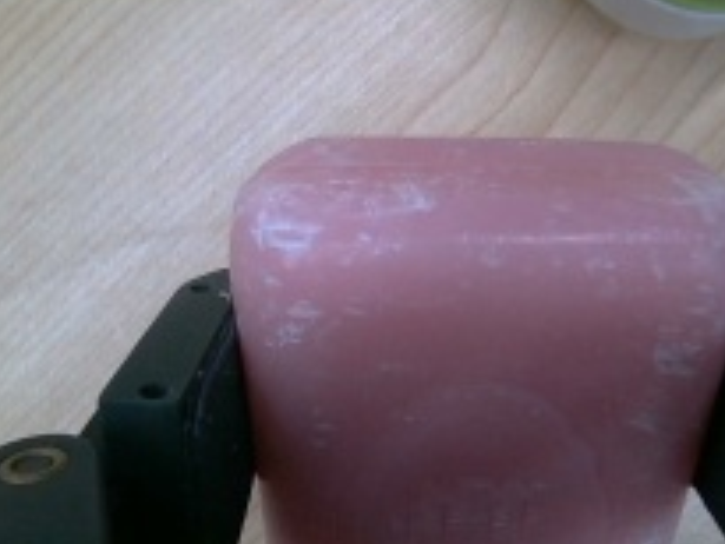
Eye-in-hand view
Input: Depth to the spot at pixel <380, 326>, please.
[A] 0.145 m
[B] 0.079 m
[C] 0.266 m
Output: B
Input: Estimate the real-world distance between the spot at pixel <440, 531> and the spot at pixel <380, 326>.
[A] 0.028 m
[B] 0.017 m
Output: A
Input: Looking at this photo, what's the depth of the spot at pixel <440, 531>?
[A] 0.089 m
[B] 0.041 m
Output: A
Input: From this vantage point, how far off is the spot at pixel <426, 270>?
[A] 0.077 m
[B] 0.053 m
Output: A
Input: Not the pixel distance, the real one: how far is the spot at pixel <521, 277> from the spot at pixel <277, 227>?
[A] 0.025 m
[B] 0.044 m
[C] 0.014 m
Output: A
